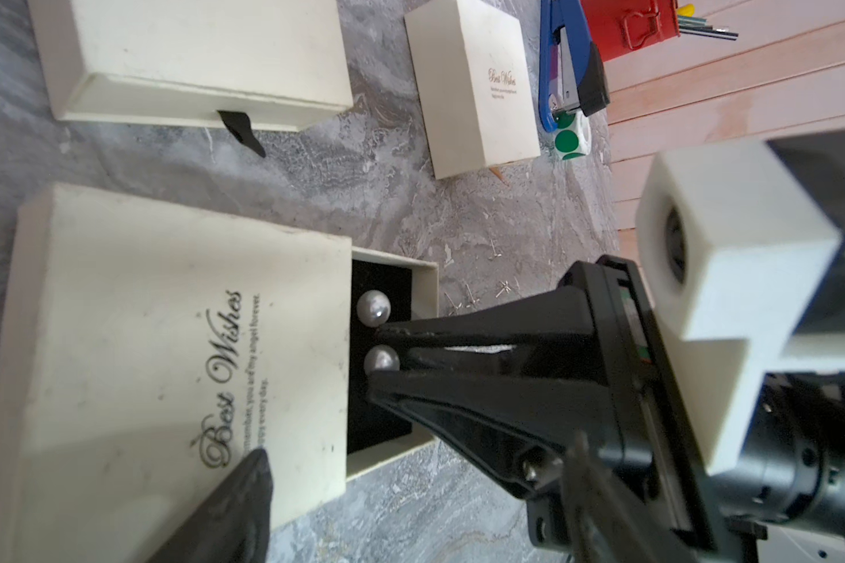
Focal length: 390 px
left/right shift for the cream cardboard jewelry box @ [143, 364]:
Left by 0.059 m
